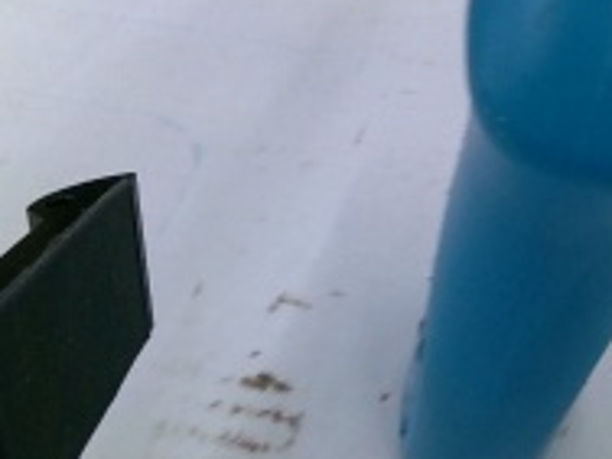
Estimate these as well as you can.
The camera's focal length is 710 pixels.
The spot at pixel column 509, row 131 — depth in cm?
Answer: 10.8 cm
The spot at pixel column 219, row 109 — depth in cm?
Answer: 33.7 cm
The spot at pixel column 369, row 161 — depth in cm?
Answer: 31.1 cm
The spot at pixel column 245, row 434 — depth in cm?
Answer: 22.9 cm
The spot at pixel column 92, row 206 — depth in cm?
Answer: 9.3 cm
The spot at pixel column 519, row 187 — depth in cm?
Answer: 11.5 cm
